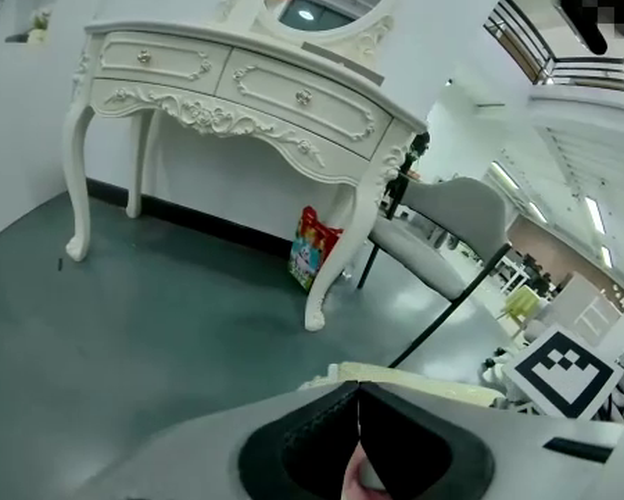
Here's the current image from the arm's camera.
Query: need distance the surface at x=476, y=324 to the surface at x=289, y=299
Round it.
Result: 164 cm or so.
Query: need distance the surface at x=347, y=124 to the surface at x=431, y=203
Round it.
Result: 58 cm or so.
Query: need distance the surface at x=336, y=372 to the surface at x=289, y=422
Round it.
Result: 19 cm or so.
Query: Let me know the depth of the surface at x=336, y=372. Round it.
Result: Roughly 23 cm.
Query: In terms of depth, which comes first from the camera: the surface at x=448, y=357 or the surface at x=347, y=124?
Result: Closer: the surface at x=347, y=124
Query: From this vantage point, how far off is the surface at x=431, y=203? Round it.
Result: Around 82 cm.
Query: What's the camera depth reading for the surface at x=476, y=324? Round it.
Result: Approximately 138 cm.
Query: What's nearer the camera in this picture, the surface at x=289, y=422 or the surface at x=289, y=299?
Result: Looks like the surface at x=289, y=422.
